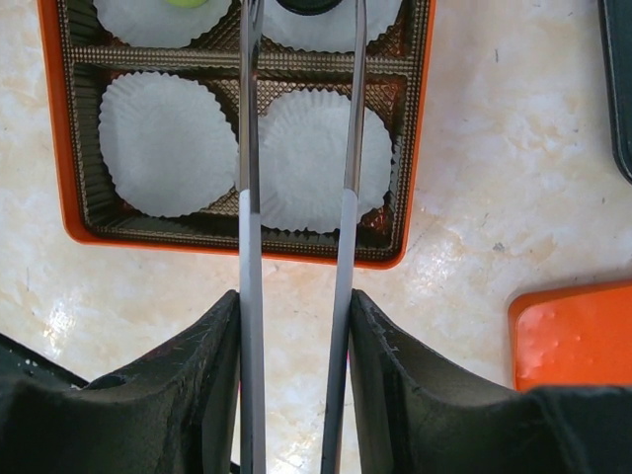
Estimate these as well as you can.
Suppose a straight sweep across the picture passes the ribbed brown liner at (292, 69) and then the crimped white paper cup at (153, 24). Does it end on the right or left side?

left

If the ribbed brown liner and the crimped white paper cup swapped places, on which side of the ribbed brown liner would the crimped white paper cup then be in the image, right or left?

right

